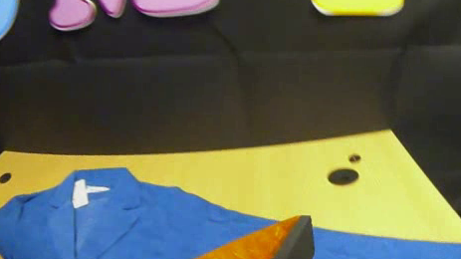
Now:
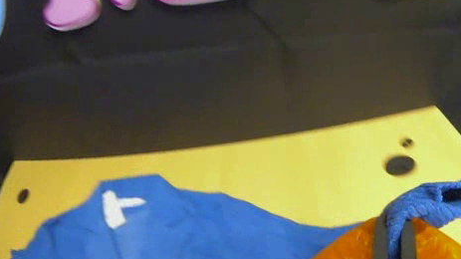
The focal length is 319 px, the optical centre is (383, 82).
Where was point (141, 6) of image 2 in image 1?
[127, 15]
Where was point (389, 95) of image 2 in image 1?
[340, 113]
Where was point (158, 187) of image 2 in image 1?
[123, 179]
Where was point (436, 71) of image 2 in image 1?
[387, 94]
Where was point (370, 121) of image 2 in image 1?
[326, 140]
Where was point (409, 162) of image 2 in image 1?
[352, 175]
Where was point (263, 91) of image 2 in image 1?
[222, 101]
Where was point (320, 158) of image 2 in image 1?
[268, 167]
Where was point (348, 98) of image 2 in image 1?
[300, 114]
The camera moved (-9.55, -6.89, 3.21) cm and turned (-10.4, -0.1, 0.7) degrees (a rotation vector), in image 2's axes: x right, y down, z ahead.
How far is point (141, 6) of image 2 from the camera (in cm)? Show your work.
In image 1: (127, 15)
Lens distortion: too large to triangulate
Depth ≈ 33.1 cm
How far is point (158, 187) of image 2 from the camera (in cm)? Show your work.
In image 1: (123, 179)
Lens distortion: too large to triangulate
Depth ≈ 39.7 cm
